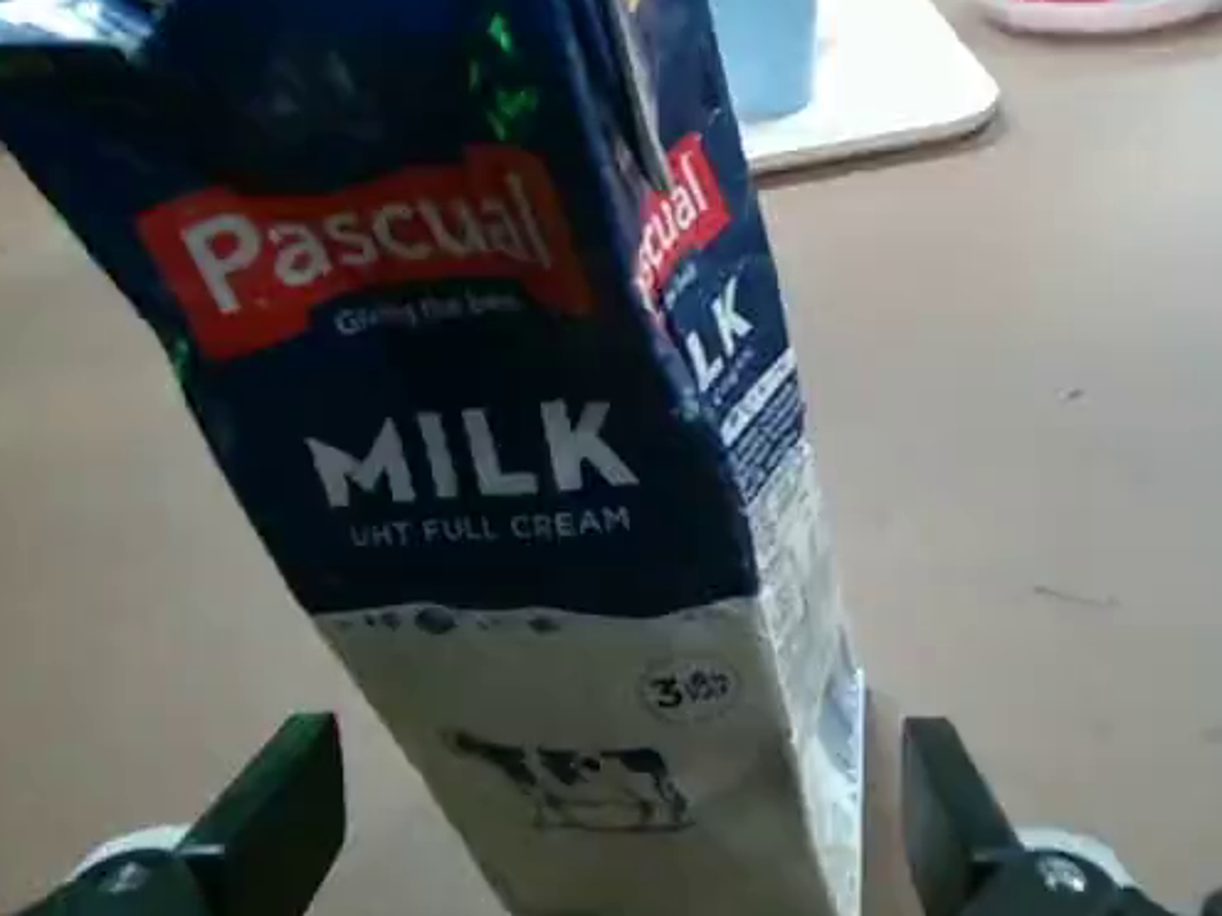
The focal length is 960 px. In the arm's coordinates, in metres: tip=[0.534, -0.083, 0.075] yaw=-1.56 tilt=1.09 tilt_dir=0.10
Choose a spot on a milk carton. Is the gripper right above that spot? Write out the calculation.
Milk carton: pixel (507, 366)
Going straight down, the gripper lands at: (629, 726)
Gap right in the image ≈ 0.001 m
Gap up in the image ≈ -0.001 m
Image right, in the arm's axes = (cos(yaw), sin(yaw)) = (cos(-1.56), sin(-1.56)) = (0.011, -1.000)
Image up, in the arm's axes = (-sin(yaw), cos(yaw)) = (1.000, 0.011)
Move = gap right · image right + gap up · image up = 0.001 · (0.011, -1.000) + (-0.001) · (1.000, 0.011) = (-0.001, -0.001) m
Goal = tip + move = (0.534, -0.083) + (-0.001, -0.001) = (0.533, -0.084) m
Length of the move = √((-0.001)² + (-0.001)²) = 0.001 m
Lined up (within 0.02 m)? 0.001 < 0.02, so yes
